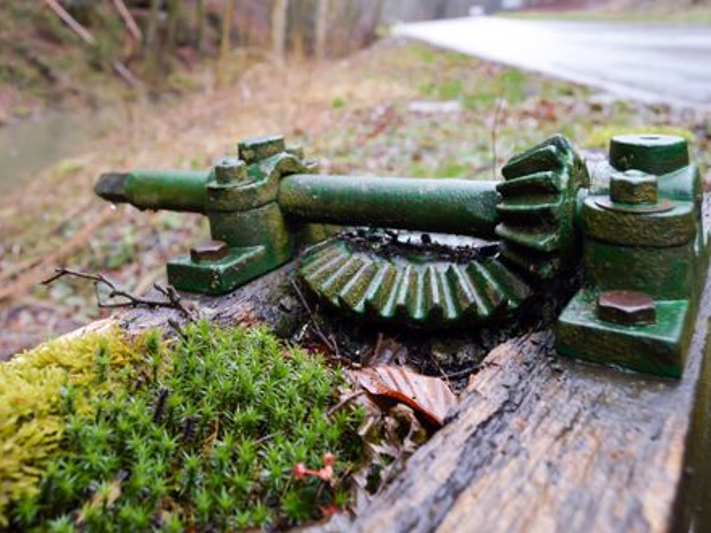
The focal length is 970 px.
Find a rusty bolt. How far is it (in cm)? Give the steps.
Location: (626, 307)
Edges: (597, 304), (653, 310)
Size in pixels = √((653 − 597)² + (310 − 304)²) = 56 px
Physical size ≈ 4.0 cm
Depth = focal length × physical size / size in pixels = 970 × 4.0 / 56 = 69.3 cm
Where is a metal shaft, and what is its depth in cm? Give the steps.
Location: (393, 202)
Edges: (278, 196), (495, 209)
Size in pixels = √((495 − 278)² + (209 − 196)²) = 217 px
Physical size ≈ 19.0 cm
Depth = focal length × physical size / size in pixels = 970 × 19.0 / 217 = 84.9 cm
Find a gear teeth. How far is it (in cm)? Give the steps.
Location: (412, 286)
Edges: (299, 272), (530, 294)
Size in pixels = √((530 − 299)² + (294 − 272)²) = 232 px
Physical size ≈ 19.6 cm
Depth = focal length × physical size / size in pixels = 970 × 19.6 / 232 = 81.9 cm
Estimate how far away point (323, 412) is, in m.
0.694
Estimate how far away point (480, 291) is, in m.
0.799
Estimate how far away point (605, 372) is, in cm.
68.9
